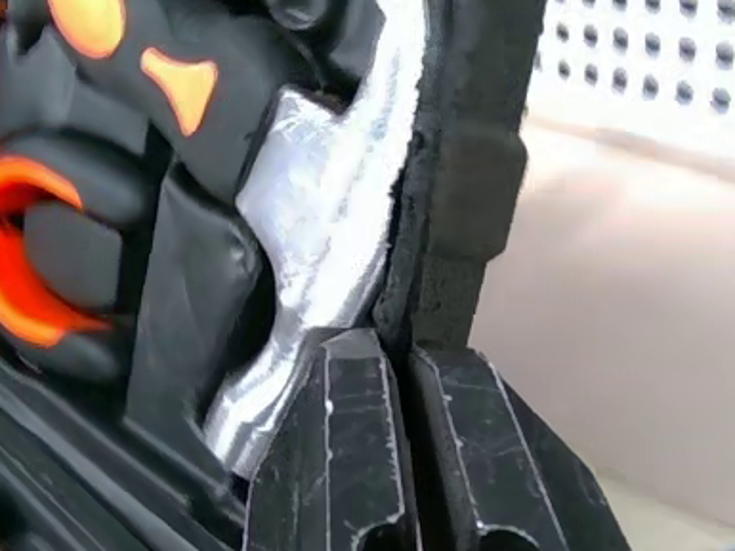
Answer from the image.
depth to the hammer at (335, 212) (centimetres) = 11.3
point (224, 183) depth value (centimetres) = 12.9
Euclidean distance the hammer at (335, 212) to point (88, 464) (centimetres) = 9.5
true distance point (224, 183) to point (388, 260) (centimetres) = 3.7
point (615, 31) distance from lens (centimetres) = 28.0
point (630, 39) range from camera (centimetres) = 27.6
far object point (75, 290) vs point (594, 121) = point (594, 121)
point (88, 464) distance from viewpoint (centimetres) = 16.7
